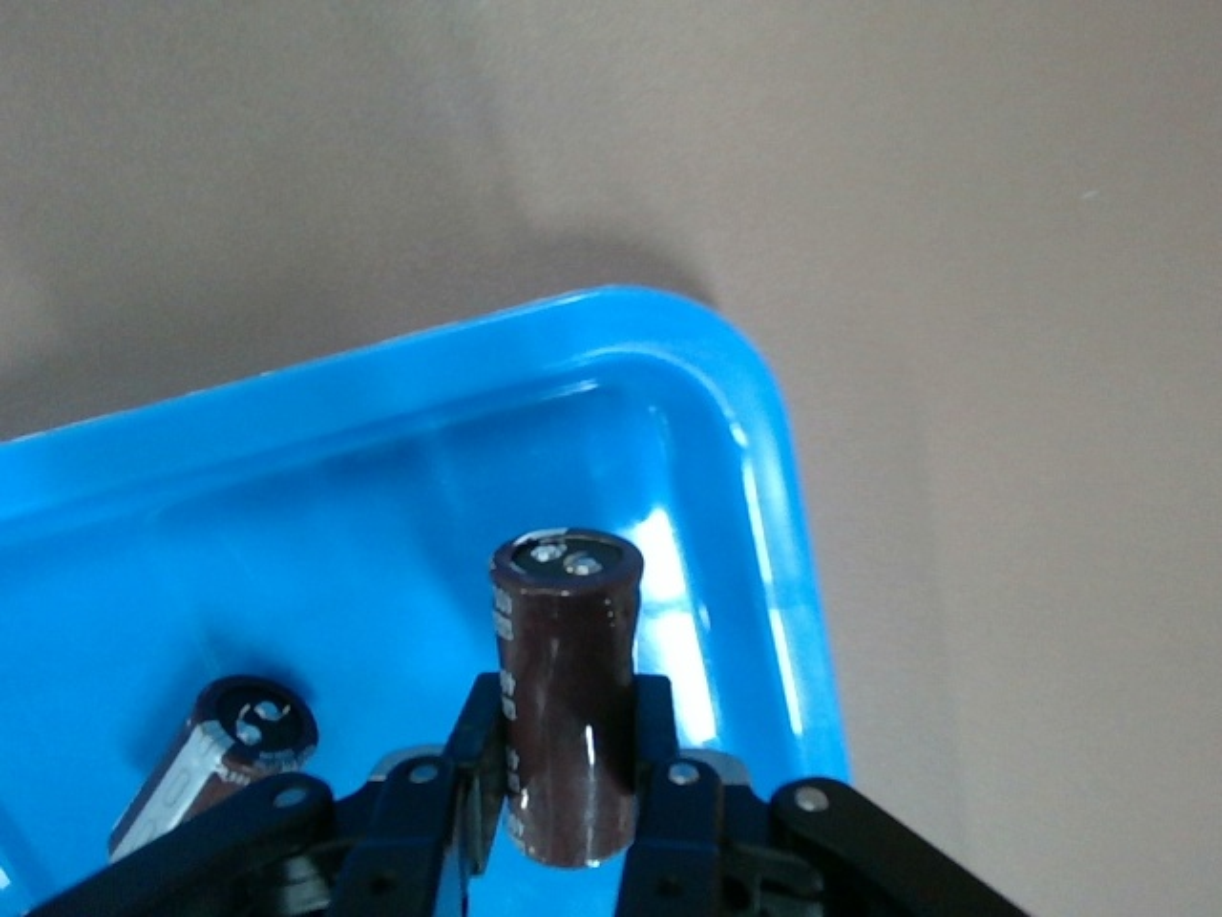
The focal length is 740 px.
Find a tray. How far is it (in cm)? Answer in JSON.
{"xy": [294, 526], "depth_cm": 17.9}
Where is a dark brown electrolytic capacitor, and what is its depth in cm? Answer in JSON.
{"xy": [566, 583], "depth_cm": 12.9}
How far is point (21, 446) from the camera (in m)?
0.137
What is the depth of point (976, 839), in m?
0.232
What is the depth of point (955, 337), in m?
0.185
